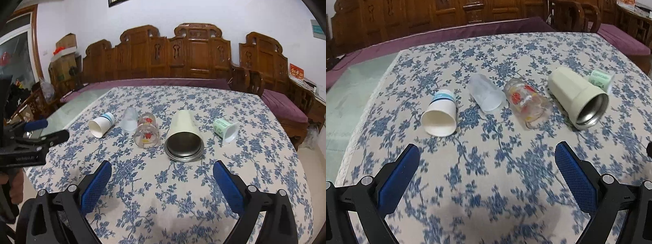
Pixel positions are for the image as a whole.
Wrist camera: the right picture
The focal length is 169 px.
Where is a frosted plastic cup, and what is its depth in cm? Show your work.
Pixel: (486, 93)
Endpoints: (472, 75), (498, 108)
Apparent span = √((498 - 472)² + (108 - 75)²) = 42 px
True span ≈ 9.6 cm
Depth = focal length · true span / apparent span = 169 · 9.6 / 42 = 38.6 cm
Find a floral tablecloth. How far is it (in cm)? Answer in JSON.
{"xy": [488, 171], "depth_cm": 26.6}
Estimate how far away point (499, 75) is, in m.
0.475
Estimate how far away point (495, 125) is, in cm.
34.3
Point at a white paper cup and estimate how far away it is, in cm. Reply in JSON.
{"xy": [440, 114], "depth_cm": 30.4}
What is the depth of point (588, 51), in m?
0.562
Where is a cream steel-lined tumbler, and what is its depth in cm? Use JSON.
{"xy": [579, 97], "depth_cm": 27.6}
